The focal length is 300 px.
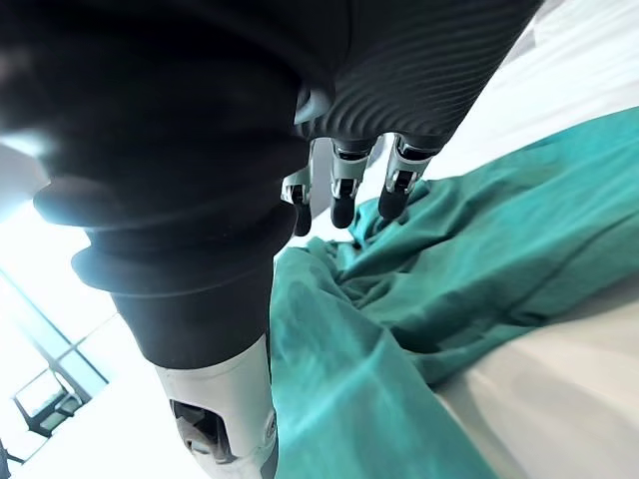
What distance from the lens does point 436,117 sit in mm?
92

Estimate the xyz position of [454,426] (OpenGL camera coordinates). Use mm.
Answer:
(61, -75, -129)

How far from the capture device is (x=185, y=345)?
0.216 feet

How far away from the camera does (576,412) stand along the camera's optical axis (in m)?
0.100

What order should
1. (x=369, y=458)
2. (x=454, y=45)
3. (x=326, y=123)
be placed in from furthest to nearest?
1. (x=369, y=458)
2. (x=326, y=123)
3. (x=454, y=45)

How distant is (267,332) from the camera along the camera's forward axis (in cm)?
8.0

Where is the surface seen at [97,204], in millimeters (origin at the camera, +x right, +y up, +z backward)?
(-33, 7, -47)

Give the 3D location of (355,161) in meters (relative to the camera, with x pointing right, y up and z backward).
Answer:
(0.022, 0.045, -0.149)

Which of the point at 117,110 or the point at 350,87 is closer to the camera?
the point at 117,110

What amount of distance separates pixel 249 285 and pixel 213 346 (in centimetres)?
1.7

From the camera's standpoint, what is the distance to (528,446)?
0.101m

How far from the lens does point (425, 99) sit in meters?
0.082

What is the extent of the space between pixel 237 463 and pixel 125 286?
0.066 m

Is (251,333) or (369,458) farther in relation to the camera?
(369,458)

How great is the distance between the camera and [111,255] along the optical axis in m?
0.054

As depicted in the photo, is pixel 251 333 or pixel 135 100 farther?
pixel 251 333

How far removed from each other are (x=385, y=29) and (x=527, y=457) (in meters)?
0.132

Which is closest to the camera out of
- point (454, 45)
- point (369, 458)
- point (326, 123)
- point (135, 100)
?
point (135, 100)

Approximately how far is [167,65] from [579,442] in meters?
0.146

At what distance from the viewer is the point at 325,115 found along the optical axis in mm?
87

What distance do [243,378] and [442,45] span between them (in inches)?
3.49

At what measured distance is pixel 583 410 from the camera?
0.099 m
